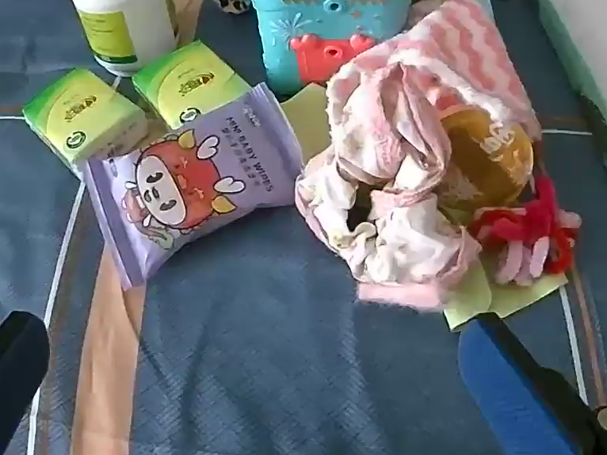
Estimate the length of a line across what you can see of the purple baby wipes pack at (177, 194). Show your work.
True size ≈ 9.9 cm
Edges: (101, 229), (297, 141)
Size in pixels = sqrt((297 - 101)^2 + (229 - 141)^2) = 215 px
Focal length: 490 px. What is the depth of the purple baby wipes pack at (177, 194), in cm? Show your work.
Distance = focal length * true size / size in pixels = 490 * 9.9 / 215 = 22.6 cm
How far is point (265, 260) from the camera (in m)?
0.213
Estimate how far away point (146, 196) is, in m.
0.207
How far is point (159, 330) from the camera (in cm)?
19.9
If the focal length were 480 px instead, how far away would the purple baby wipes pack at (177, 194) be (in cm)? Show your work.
Distance = focal length * true size / size in pixels = 480 * 9.9 / 215 = 22.1 cm
